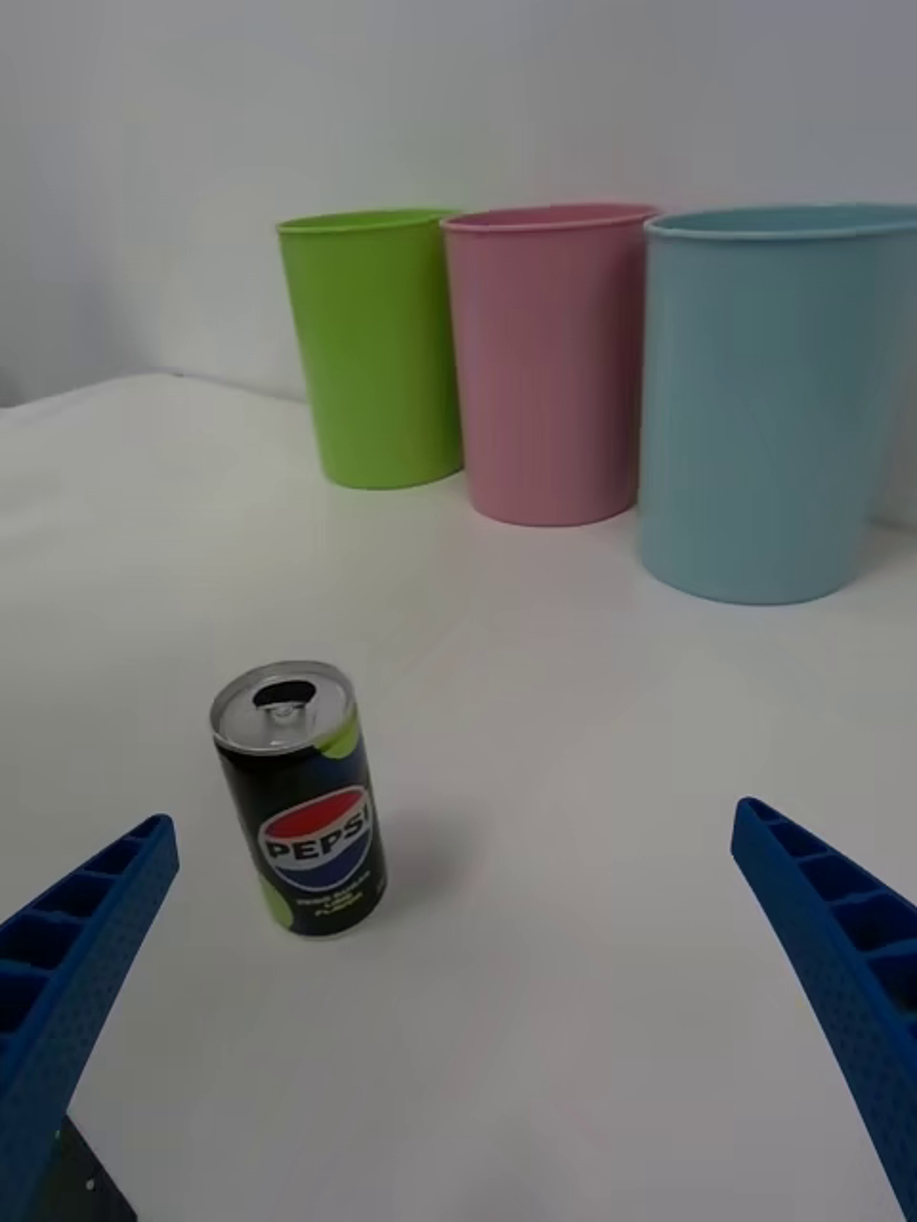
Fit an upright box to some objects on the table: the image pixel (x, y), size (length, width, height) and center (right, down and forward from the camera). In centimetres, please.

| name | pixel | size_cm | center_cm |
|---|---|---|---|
| black pepsi can | [287, 736] | [5.2, 4.9, 9.9] | [-5.9, 7.7, 29.5] |

